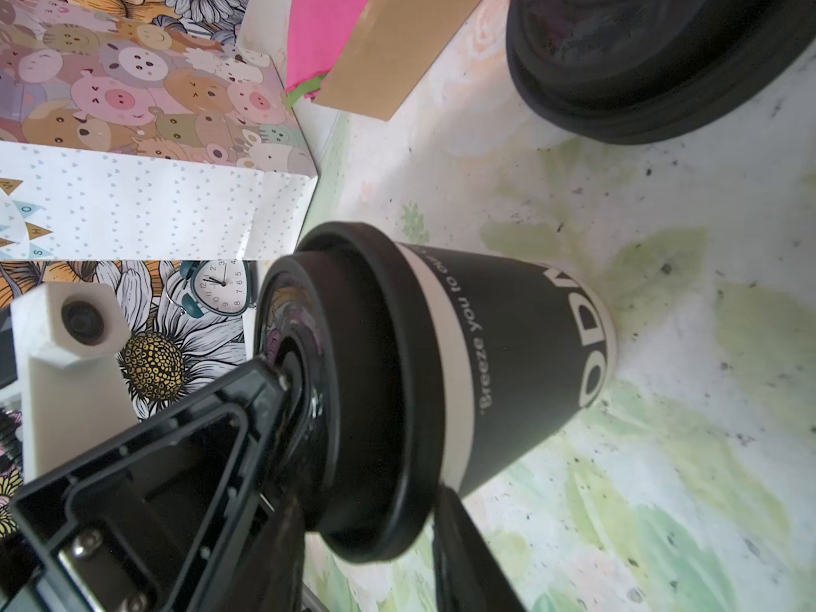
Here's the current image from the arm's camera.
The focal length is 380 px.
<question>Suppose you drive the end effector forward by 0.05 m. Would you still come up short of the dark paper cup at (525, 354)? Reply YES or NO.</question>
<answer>NO</answer>
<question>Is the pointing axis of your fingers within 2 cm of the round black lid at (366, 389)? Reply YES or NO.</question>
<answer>NO</answer>
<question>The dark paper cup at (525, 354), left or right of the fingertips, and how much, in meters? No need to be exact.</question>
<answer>0.04 m to the right</answer>
